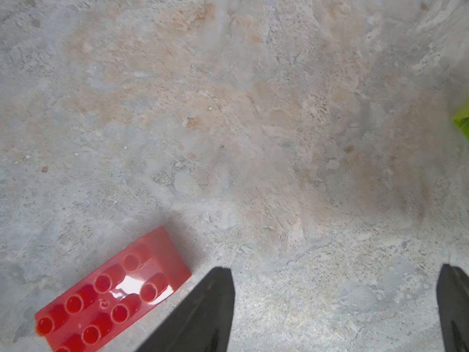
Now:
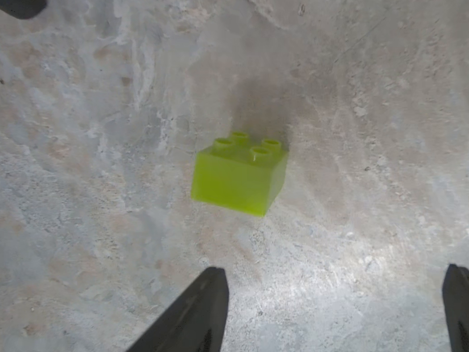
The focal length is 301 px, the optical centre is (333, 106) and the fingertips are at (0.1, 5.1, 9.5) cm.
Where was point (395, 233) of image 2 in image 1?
out of view
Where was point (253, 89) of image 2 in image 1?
out of view
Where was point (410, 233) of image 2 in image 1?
out of view
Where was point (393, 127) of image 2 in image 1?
out of view
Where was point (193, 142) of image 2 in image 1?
[442, 81]
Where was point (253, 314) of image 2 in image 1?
[397, 243]
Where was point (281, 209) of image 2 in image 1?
out of view
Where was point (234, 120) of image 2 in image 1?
out of view
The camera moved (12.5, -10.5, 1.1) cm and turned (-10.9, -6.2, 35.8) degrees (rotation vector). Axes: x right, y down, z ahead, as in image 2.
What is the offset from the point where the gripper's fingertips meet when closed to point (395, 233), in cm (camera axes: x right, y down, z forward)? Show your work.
Same point in image 1: out of view, so can't triangulate
Depth ≈ 15.2 cm
Right of the camera ≈ 3.2 cm
Down from the camera ≈ 5.9 cm
Offset = (right, down, depth) - fingertips = (3.2, 5.9, 15.2) - (0.1, 5.1, 9.5) = (3.1, 0.8, 5.7) cm
Between the fingers? no
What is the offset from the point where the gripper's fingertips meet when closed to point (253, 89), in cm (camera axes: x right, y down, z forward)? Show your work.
Same point in image 1: out of view, so can't triangulate
Depth ≈ 14.9 cm
Right of the camera = (x - centre x) · depth / focal length = (253 - 333) · 14.9 / 301 = -4.0 cm
Down from the camera = (y - centre y) · depth / focal length = (89 - 106) · 14.9 / 301 = -0.8 cm
Offset = (right, down, depth) - fingertips = (-4.0, -0.8, 14.9) - (0.1, 5.1, 9.5) = (-4.1, -5.9, 5.4) cm
Between the fingers? no
